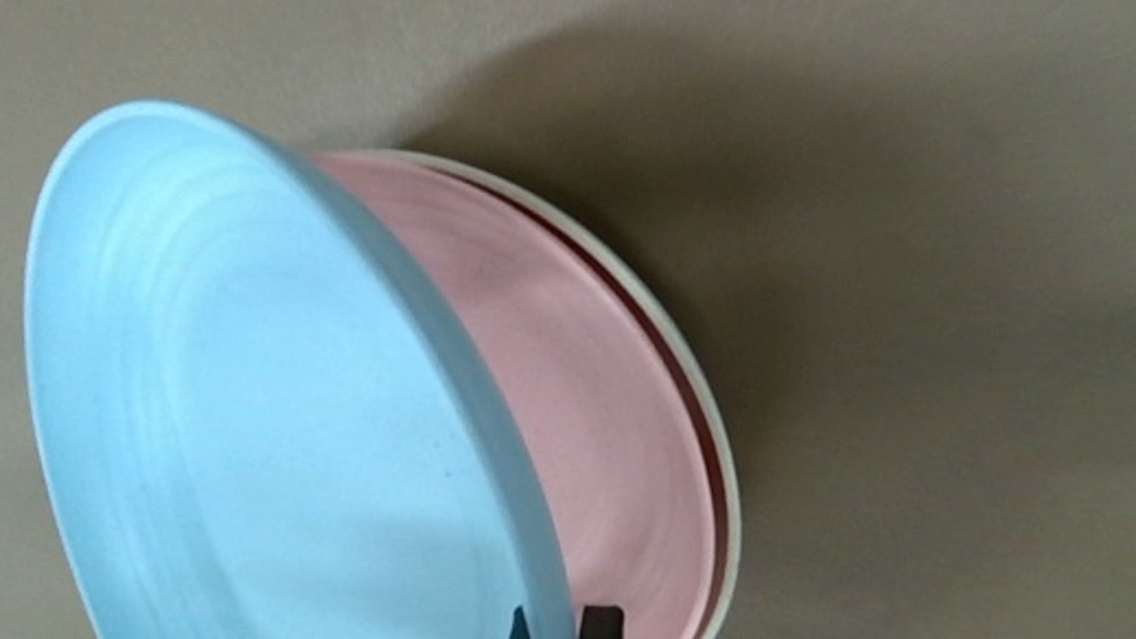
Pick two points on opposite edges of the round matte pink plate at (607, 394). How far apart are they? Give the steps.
True span ≈ 15.1 cm
Edge pixels: (446, 160), (719, 626)
Apparent span = √((719 − 446)² + (626 − 160)²) = 540 px
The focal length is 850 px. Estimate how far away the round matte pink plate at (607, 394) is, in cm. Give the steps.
Distance from the camera = focal length × true span / apparent span = 850 × 15.1 / 540 = 23.8 cm
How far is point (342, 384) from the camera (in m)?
0.20
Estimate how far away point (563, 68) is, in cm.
23.6
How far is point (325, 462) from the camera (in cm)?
21.3
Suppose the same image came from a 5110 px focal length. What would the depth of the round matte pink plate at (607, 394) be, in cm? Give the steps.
Distance from the camera = focal length × true span / apparent span = 5110 × 15.1 / 540 = 142.9 cm
